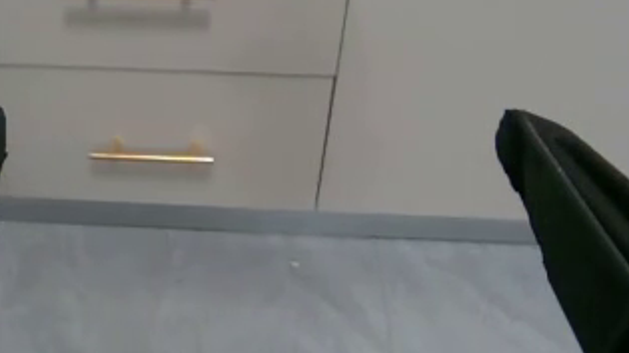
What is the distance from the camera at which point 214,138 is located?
0.805 meters

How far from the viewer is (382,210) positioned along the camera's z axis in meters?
0.931

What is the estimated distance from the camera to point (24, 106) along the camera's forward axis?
0.748 metres

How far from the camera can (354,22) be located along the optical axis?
698 mm

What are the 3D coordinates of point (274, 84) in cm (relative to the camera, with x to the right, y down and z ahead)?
(-4.8, -10.6, 74.9)

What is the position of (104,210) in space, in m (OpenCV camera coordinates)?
(-0.317, 0.052, 0.953)

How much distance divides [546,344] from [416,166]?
0.297 m

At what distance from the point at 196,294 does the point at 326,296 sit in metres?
0.181

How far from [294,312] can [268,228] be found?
0.139 meters

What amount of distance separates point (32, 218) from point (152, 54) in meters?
0.416

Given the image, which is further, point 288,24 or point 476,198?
point 476,198

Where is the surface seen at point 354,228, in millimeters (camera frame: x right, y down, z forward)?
(54, 76, 996)

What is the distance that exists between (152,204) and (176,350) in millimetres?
218

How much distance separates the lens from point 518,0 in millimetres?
700

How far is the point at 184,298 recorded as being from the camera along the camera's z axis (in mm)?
903

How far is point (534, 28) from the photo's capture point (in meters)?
0.727

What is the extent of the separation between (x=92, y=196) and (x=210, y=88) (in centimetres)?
25.9

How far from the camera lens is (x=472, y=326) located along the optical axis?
0.934m

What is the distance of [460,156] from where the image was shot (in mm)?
867
